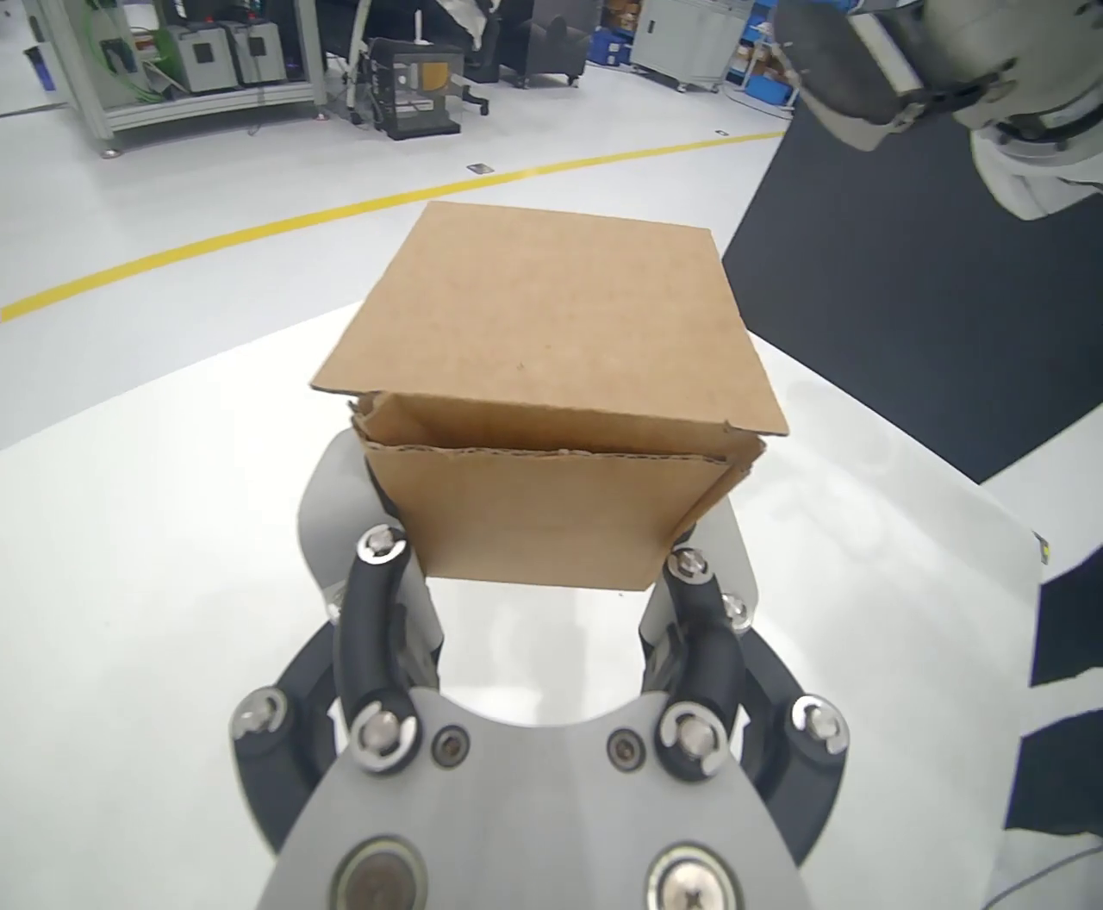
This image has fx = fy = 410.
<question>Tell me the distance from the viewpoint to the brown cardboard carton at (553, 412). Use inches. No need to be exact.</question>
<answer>Looks like 3 in.</answer>
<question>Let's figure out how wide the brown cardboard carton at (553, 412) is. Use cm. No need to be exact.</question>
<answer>roughly 9 cm</answer>
